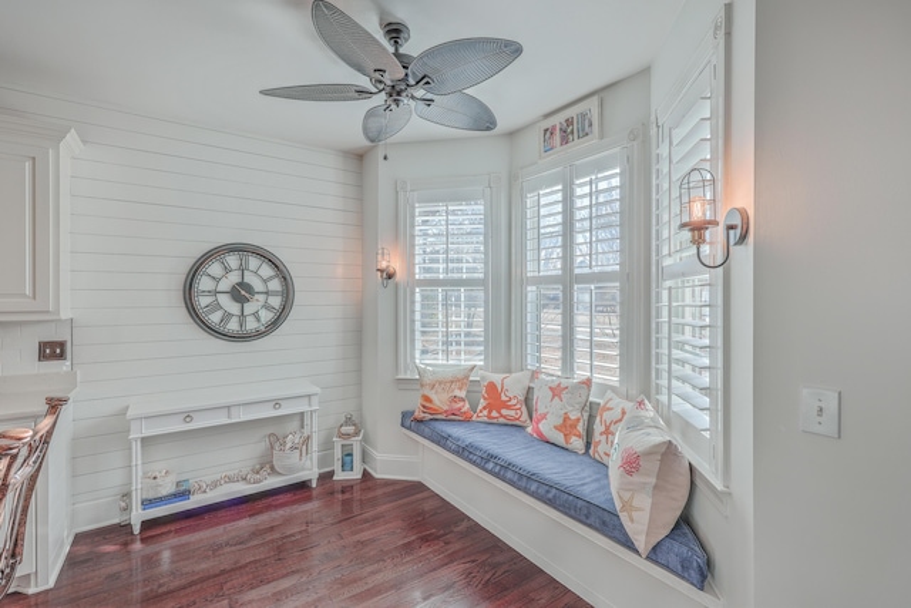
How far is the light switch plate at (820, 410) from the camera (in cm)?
116.8
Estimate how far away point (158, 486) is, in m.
2.811
